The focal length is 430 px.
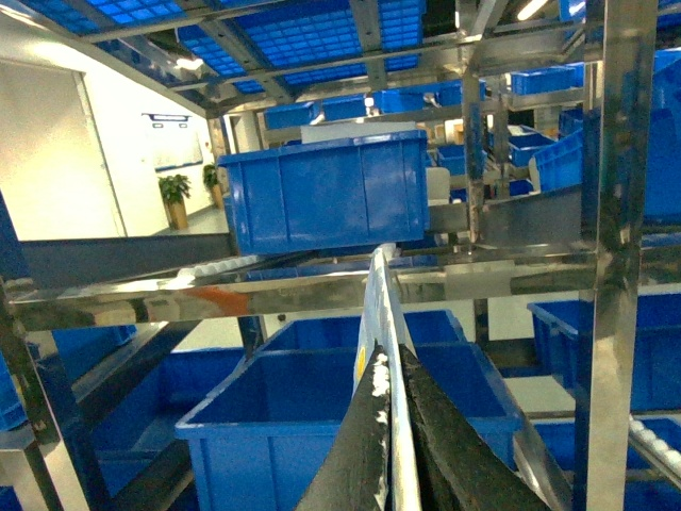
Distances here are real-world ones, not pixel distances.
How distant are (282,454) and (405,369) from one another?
549 mm

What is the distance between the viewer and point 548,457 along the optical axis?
0.66 meters

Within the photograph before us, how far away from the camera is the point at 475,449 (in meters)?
0.07

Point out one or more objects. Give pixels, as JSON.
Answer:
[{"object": "conveyor", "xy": [319, 293]}]

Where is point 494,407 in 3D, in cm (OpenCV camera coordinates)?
(20.3, 20.5, 60.3)

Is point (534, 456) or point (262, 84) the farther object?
point (262, 84)

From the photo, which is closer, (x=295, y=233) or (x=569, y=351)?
(x=295, y=233)

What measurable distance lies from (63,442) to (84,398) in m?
0.12

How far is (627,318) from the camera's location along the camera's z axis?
1.275 ft

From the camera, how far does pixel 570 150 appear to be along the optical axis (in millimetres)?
841

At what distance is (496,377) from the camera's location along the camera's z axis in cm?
67.8

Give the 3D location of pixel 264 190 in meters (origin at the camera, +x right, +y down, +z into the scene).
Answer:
(-0.147, -0.124, 0.720)

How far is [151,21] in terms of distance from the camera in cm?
65.8

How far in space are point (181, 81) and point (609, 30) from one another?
0.82 m

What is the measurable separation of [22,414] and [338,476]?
29.38 inches

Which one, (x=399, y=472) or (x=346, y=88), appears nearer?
(x=399, y=472)

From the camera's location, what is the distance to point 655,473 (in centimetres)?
71.3

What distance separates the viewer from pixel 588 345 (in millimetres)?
408
